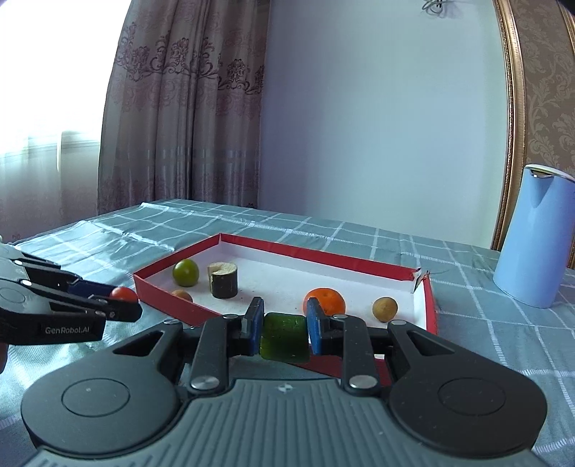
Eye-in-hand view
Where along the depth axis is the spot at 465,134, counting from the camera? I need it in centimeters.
about 83.6 centimeters
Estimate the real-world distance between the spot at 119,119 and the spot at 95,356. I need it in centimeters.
about 109.6 centimeters
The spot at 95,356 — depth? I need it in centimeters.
about 5.6 centimeters
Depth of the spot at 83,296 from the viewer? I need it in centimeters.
about 17.5 centimeters
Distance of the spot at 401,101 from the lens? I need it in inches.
about 38.1 inches
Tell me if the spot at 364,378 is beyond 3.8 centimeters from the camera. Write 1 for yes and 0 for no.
1
